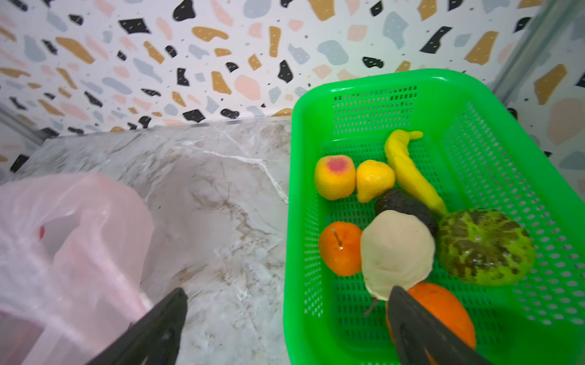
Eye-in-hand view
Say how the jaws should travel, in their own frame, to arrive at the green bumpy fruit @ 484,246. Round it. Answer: right by 19 cm, down by 5 cm, forward by 8 cm
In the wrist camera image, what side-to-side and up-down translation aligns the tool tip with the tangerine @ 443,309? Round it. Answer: right by 14 cm, down by 10 cm
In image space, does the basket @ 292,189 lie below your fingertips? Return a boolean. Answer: false
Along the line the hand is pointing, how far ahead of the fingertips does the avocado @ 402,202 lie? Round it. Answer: approximately 15 cm
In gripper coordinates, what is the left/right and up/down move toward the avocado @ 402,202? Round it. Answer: right by 14 cm, down by 5 cm
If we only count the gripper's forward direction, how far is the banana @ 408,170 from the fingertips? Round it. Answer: approximately 20 cm
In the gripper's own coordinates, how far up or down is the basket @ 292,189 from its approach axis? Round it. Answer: down by 3 cm
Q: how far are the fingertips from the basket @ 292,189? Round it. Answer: approximately 15 cm
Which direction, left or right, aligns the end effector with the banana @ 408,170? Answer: right
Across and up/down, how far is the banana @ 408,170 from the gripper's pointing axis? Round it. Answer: right by 18 cm, down by 3 cm
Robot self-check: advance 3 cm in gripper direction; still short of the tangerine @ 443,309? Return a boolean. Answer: true
